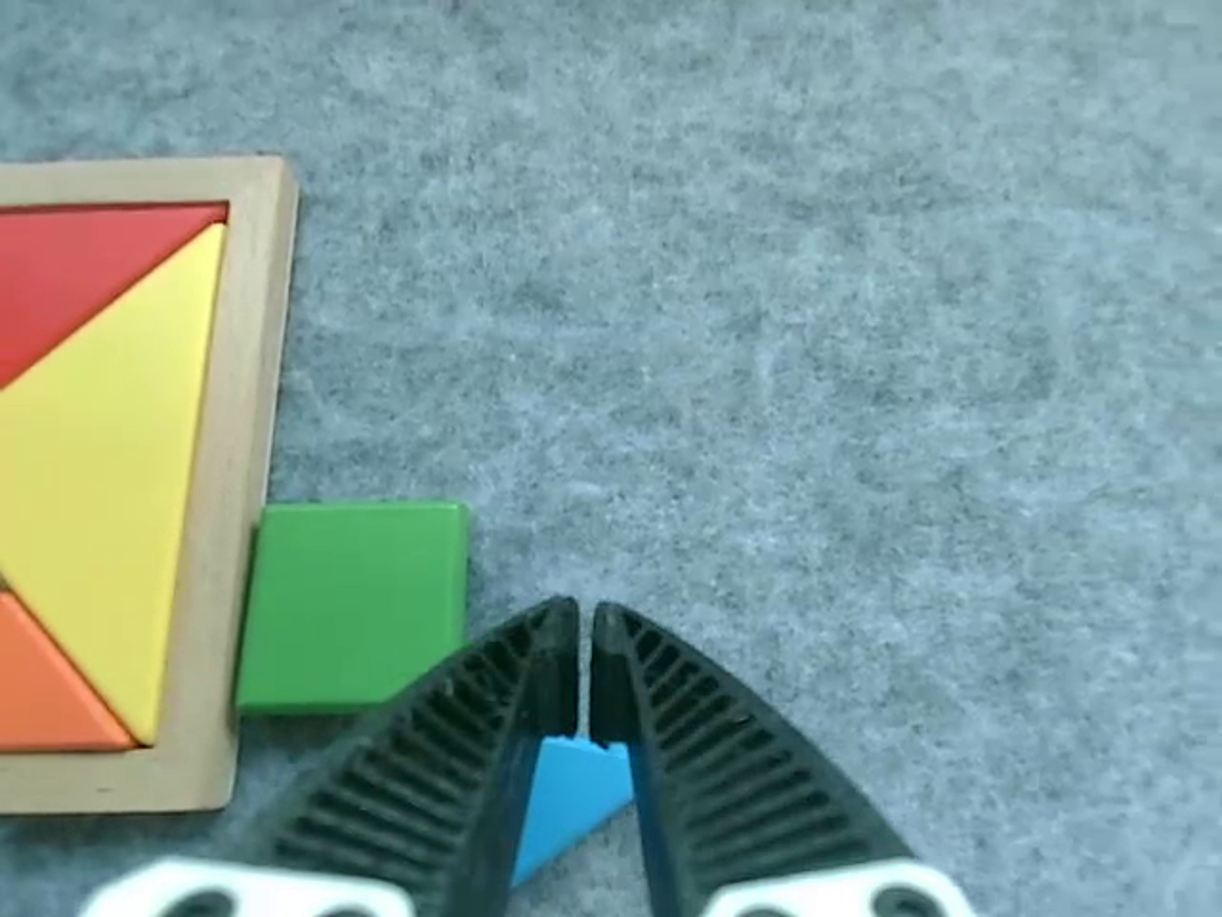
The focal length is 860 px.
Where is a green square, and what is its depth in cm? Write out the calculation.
Pixel: (354, 602)
Edges: (247, 608), (466, 608)
Size in the image = 466 − 247 = 219 px
Physical size ≈ 3.6 cm
Depth = focal length × physical size ÷ size in the image = 860 × 3.6 ÷ 219 = 14.1 cm
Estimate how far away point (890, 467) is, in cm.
16.0
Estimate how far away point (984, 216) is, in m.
0.176
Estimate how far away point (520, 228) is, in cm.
17.6
